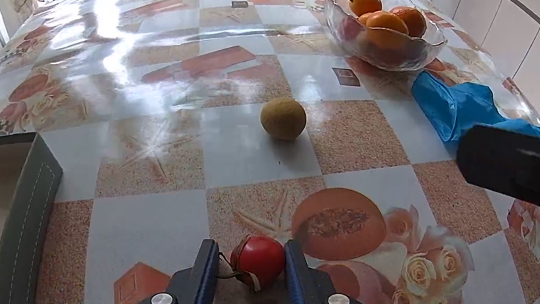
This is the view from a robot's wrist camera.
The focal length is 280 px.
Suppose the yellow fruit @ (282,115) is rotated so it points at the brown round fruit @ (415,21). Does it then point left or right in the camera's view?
right
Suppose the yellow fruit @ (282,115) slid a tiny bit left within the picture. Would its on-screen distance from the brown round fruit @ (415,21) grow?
yes
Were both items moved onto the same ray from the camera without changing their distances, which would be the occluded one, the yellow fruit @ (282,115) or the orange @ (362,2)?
the orange
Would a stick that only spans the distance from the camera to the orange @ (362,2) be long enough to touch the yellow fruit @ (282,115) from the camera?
yes
